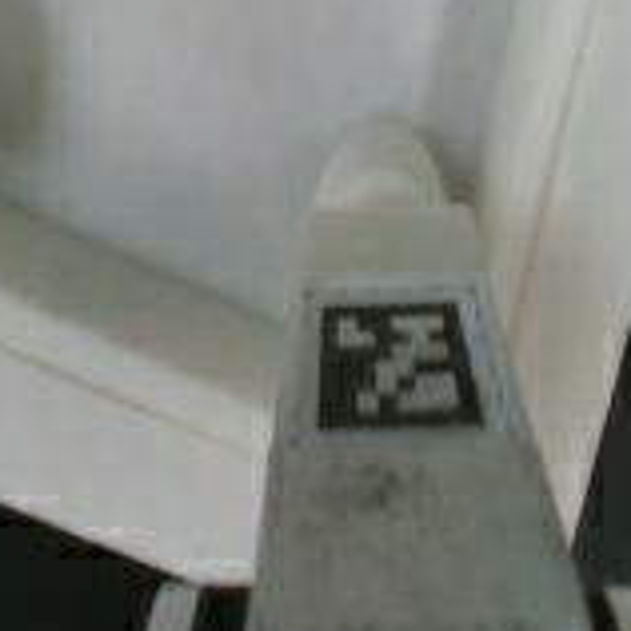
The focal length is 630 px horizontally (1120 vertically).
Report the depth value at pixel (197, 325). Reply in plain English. 5.6 inches from the camera.
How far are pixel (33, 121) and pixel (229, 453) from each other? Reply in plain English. Close to 2.4 inches.
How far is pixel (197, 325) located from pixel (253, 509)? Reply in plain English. Straight line: 1.0 inches.
